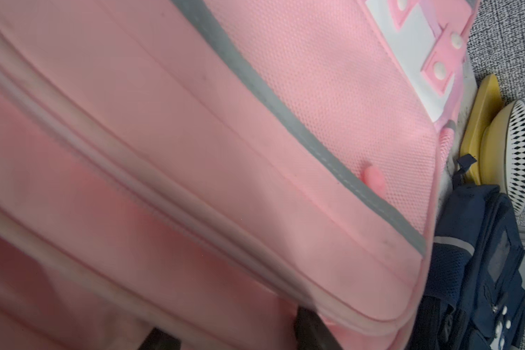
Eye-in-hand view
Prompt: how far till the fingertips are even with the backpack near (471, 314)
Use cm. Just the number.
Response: 13.9

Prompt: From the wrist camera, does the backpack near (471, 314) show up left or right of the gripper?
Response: right

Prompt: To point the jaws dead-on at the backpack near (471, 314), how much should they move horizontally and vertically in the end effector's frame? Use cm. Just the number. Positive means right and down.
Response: 32.0, 20.2

